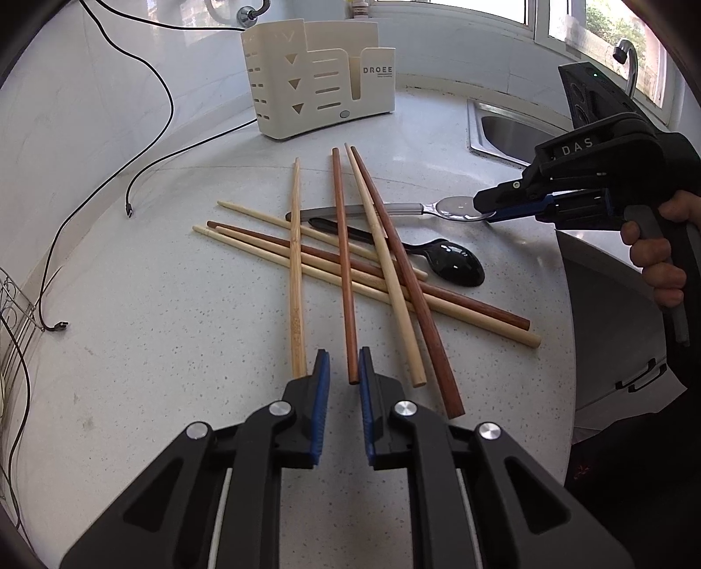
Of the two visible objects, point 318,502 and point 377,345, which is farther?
point 377,345

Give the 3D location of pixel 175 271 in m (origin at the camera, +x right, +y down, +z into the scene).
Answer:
(-0.133, -0.018, 0.179)

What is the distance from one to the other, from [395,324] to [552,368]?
0.324 ft

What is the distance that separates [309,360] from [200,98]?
54.7 centimetres

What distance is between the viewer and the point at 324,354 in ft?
0.381

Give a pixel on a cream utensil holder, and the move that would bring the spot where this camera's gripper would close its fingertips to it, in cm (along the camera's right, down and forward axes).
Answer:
(320,79), offset (-3.3, -30.9, 13.1)

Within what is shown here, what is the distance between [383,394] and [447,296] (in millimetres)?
81

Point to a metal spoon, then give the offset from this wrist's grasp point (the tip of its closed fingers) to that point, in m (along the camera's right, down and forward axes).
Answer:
[456,207], offset (0.089, -0.105, 0.066)

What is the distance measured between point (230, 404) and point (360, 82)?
1.326ft

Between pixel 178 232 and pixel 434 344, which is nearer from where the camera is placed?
pixel 434 344

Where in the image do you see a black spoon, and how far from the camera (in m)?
(456, 266), 0.153 m

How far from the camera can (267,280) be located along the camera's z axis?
166 mm

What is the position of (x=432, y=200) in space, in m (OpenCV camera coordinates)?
(0.072, -0.078, 0.207)

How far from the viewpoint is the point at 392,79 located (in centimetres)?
31.3

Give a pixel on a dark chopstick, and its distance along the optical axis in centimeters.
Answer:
(344, 263), 16.0 centimeters

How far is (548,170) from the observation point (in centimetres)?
11.7

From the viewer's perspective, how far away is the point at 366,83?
299mm

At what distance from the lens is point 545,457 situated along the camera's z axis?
0.089 meters

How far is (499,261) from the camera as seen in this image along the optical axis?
0.165 metres

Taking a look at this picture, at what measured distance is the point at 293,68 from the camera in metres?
0.232
